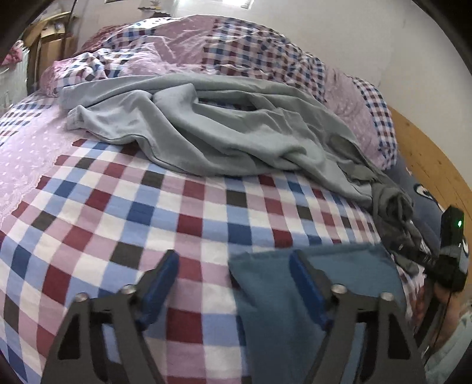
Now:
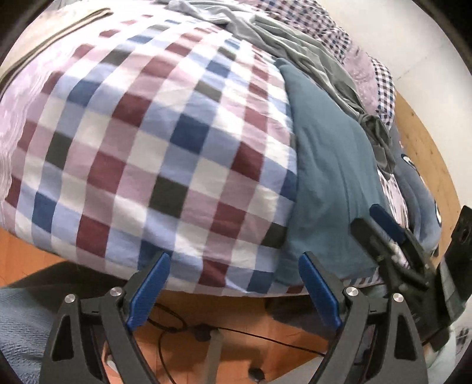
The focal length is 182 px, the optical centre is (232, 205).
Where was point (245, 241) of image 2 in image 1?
out of view
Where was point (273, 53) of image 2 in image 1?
[228, 174]
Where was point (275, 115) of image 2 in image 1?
out of view
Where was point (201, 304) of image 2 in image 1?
out of view
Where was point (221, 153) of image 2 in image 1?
out of view
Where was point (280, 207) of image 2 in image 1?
out of view
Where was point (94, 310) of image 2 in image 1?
on the gripper
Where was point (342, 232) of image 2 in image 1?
out of view
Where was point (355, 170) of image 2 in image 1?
out of view
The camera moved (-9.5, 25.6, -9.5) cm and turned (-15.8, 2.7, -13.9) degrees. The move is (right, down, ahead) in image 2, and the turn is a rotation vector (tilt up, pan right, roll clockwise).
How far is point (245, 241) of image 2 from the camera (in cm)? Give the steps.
In image 1: out of view, so can't triangulate
Estimated depth ~ 15.6 cm
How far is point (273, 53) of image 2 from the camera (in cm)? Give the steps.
In image 1: (228, 174)
Lens distortion: too large to triangulate
Estimated depth ~ 30.9 cm
